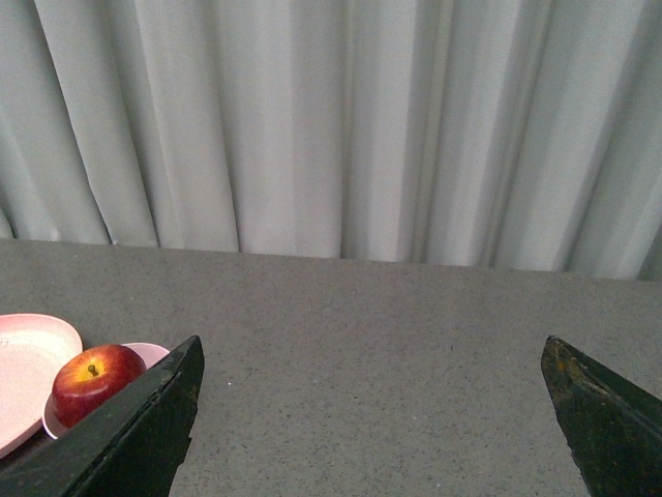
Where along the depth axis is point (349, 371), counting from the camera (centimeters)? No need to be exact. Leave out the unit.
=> 48
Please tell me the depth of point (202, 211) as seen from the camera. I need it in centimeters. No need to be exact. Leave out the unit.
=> 67
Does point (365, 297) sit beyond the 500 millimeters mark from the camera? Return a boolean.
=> True
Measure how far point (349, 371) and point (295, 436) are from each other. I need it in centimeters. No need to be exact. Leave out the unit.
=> 10
